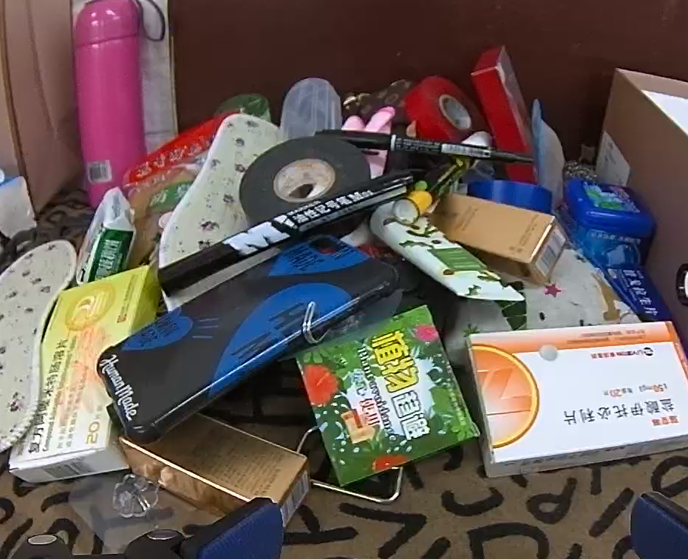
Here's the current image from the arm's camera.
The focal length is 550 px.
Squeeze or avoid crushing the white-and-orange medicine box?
Avoid
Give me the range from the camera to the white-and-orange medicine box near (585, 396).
Close to 23.2 cm.
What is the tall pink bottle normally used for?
It is used for carrying drinks.
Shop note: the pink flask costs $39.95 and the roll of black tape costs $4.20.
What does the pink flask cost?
$39.95
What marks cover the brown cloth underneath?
Letters
